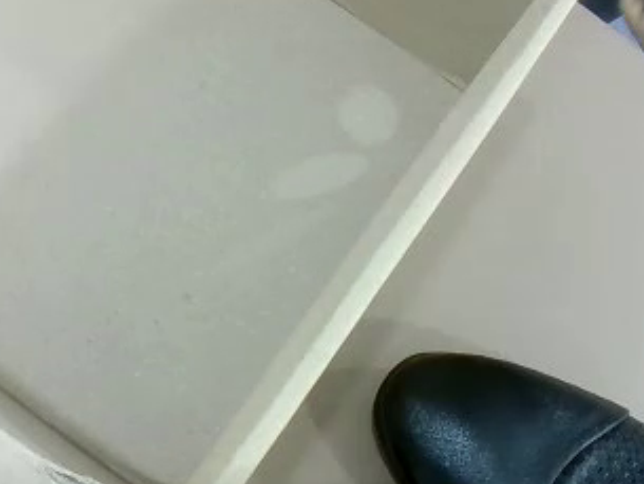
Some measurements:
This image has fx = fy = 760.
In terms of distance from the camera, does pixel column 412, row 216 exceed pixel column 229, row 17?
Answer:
No
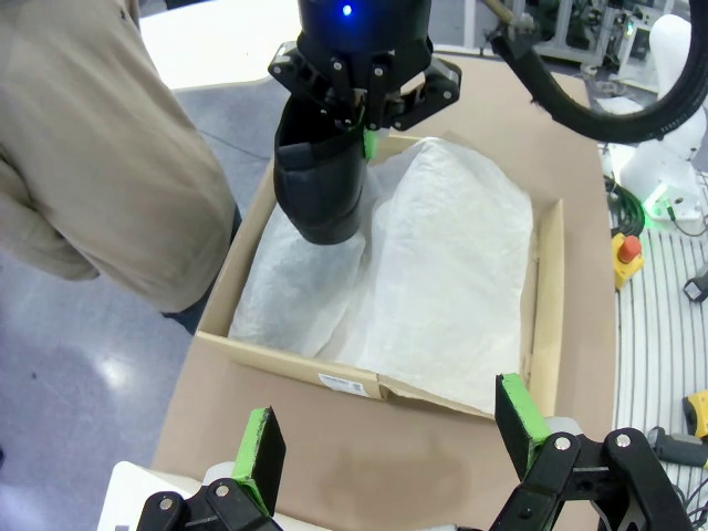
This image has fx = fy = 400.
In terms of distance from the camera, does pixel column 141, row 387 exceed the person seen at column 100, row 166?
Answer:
Yes
